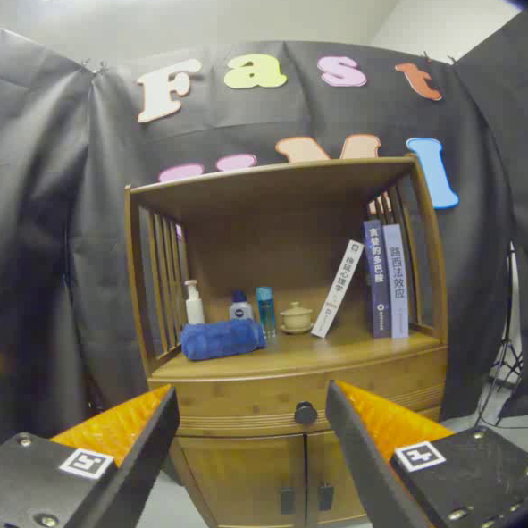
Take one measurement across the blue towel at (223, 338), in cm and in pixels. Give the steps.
Real span ≈ 16.9 cm
Opposite edges: (182, 343), (263, 335)
Apparent span = sqrt((263 - 182)^2 + (343 - 335)^2) = 81 px
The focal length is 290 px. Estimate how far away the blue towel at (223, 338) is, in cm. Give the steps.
Depth = focal length * real span / apparent span = 290 * 16.9 / 81 = 60.5 cm
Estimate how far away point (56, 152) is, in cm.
70.3
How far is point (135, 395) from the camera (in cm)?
79.9
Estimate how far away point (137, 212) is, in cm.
50.6
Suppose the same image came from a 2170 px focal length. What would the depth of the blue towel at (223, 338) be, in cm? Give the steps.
Depth = focal length * real span / apparent span = 2170 * 16.9 / 81 = 452.8 cm
